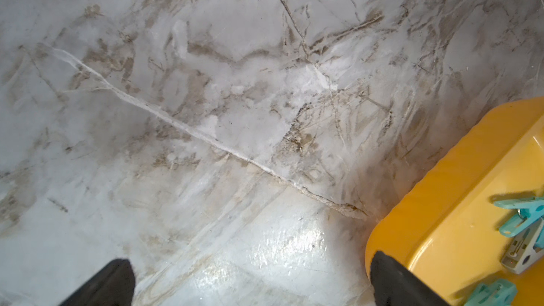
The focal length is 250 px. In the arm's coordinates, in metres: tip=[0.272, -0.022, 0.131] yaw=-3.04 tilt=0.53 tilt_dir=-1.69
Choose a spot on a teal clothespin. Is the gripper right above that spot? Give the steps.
Teal clothespin: at (532, 207)
Where the gripper would land: (234, 197)
Offset right in the image ≈ 0.286 m
Offset up in the image ≈ -0.013 m
Image right, in the arm's axes = (cos(yaw), sin(yaw)) = (cos(-3.04), sin(-3.04)) = (-0.995, -0.101)
Image up, in the arm's axes = (-sin(yaw), cos(yaw)) = (0.101, -0.995)
Move = offset right * image right + offset up * image up = 0.286 * (-0.995, -0.101) + (-0.013) * (0.101, -0.995) = (-0.286, -0.016) m
New position = tip + move = (0.272, -0.022) + (-0.286, -0.016) = (-0.014, -0.038) m
Distance to move = sqrt((-0.286)^2 + (-0.016)^2) = 0.286 m
Lined up (within 0.02 m)? 0.286 >= 0.02, so no
